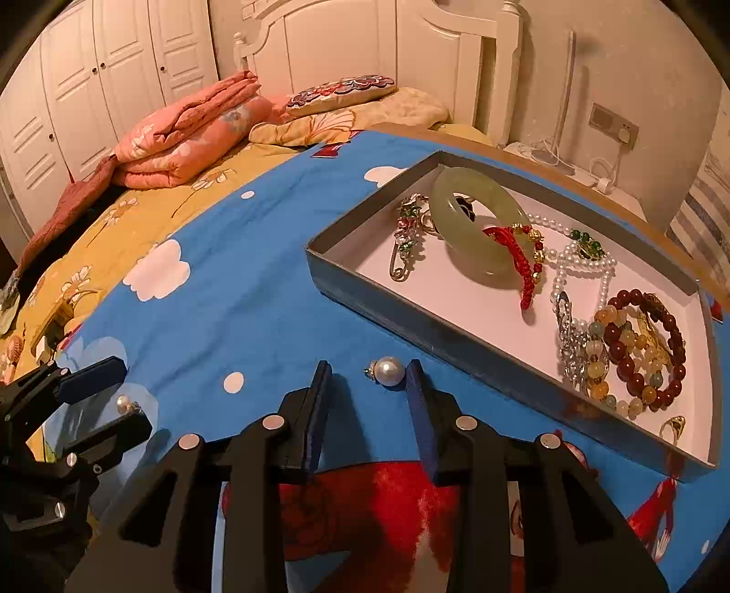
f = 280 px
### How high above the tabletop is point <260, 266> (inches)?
0.0

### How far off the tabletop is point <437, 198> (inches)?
1.5

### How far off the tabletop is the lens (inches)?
4.9

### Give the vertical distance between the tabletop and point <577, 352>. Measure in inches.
0.6

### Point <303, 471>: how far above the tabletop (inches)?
1.8

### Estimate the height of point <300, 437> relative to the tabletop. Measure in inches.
1.7

